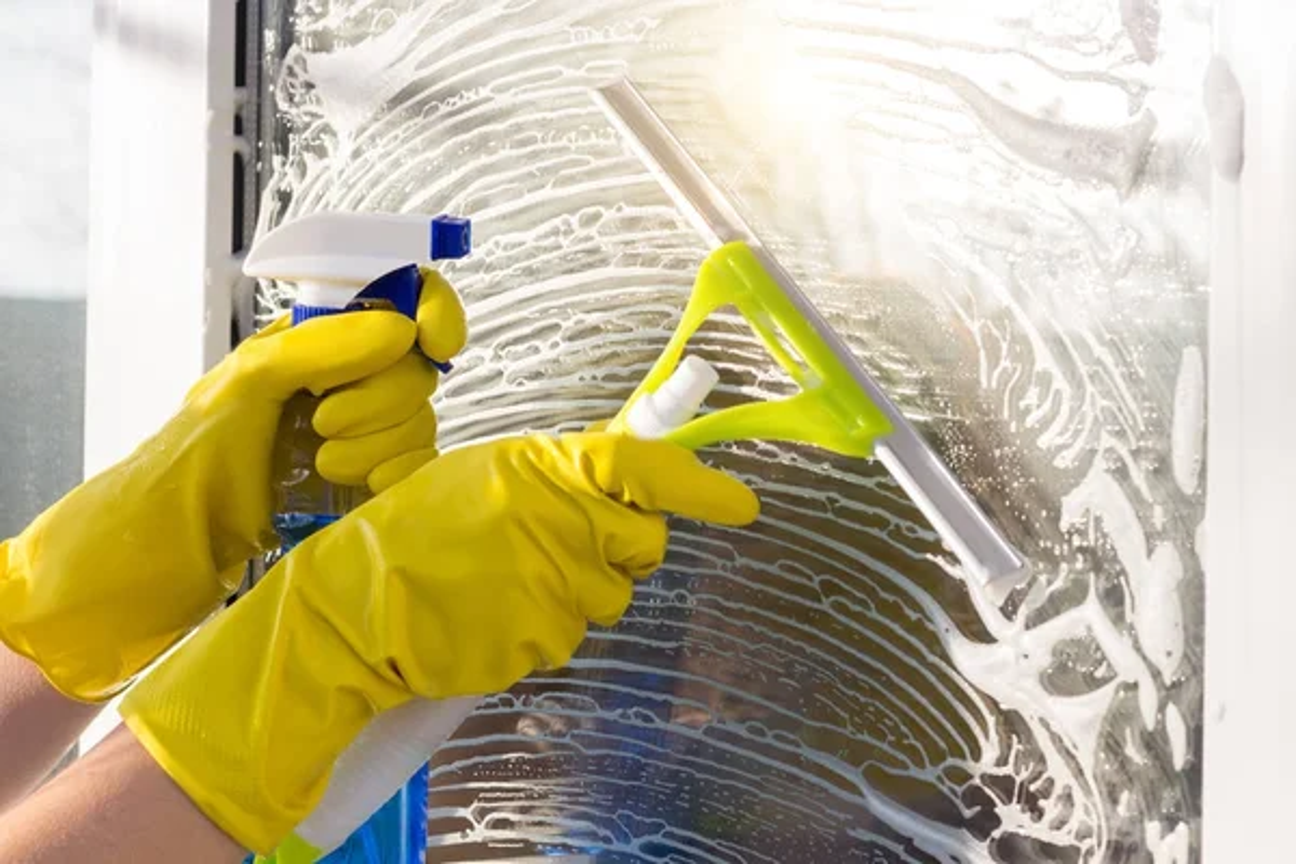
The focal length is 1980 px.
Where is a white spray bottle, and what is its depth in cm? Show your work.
Location: (340, 288)
Endpoints: (284, 538), (374, 214)
Size in pixels = √((374 − 284)² + (538 − 214)²) = 336 px
Physical size ≈ 14.3 cm
Depth = focal length × physical size ÷ size in pixels = 1980 × 14.3 ÷ 336 = 84.3 cm
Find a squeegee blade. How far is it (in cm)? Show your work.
Location: (888, 450)
Endpoints: (612, 87), (1014, 584)
Size in pixels = √((1014 − 612)² + (584 − 87)²) = 639 px
Physical size ≈ 25.9 cm
Depth = focal length × physical size ÷ size in pixels = 1980 × 25.9 ÷ 639 = 80.3 cm
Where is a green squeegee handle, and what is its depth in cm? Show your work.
Location: (789, 348)
Endpoints: (692, 297), (871, 454)
Size in pixels = √((871 − 692)² + (454 − 297)²) = 238 px
Physical size ≈ 9.9 cm
Depth = focal length × physical size ÷ size in pixels = 1980 × 9.9 ÷ 238 = 82.4 cm
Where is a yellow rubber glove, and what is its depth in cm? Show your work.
Location: (415, 612)
Endpoints: (156, 759), (692, 456)
Size in pixels = √((692 − 156)² + (759 − 456)²) = 616 px
Physical size ≈ 24.4 cm
Depth = focal length × physical size ÷ size in pixels = 1980 × 24.4 ÷ 616 = 78.4 cm
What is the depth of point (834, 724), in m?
0.91
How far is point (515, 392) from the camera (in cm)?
100.2
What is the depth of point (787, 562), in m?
0.92
